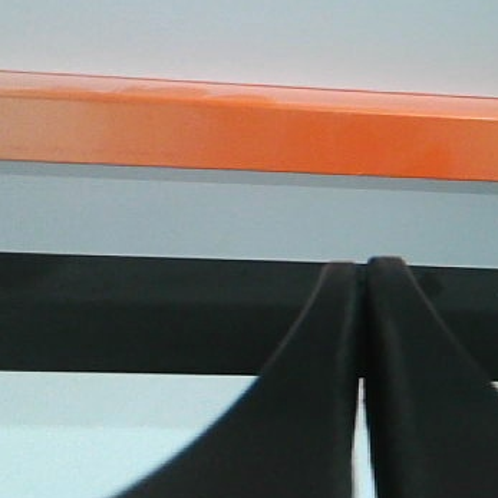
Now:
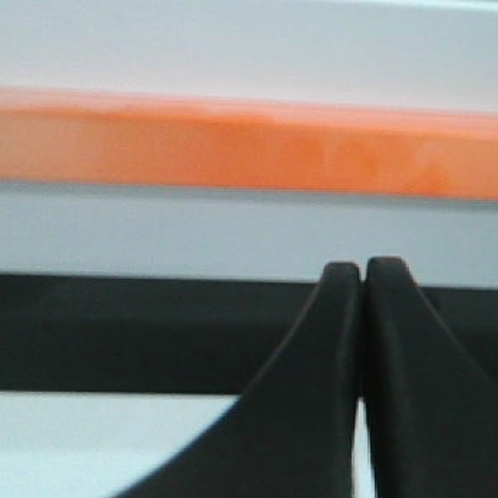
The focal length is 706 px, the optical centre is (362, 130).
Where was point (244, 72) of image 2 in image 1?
[246, 54]
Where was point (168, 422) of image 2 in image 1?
[170, 401]
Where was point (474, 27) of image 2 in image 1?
[477, 9]
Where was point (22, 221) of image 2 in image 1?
[23, 204]
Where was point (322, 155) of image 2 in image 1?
[324, 137]
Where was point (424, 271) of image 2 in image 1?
[426, 254]
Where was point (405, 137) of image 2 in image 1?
[408, 118]
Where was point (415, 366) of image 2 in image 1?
on the gripper
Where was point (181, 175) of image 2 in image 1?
[183, 157]
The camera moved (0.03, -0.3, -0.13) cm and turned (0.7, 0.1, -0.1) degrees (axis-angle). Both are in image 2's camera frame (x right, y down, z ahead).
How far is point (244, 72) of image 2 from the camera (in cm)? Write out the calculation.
Match in image 1: (246, 54)
Lens distortion: small
With the camera's turn undone = (246, 54) rotated by (-0.7, -0.1, 0.1) degrees = (245, 62)
Parallax in y = 62 - 72 = -10 px
Pixels from centre = 62 - 130 = -68 px
Depth = (focal length * move down - pixels from centre * move ahead) / parallax = (706 * (-0.3) - (-68) * (-0.13)) / (-10) = (-211.8 - 8.84) / (-10) = -220.64 / (-10) = 22.1 cm
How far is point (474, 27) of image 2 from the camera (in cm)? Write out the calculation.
Match in image 1: (477, 9)
Lens distortion: small
With the camera's turn undone = (477, 9) rotated by (-0.7, -0.1, 0.1) degrees = (476, 18)
Parallax in y = 18 - 27 = -9 px, too small to triangulate
Depth by eye ≈ 22.8 cm
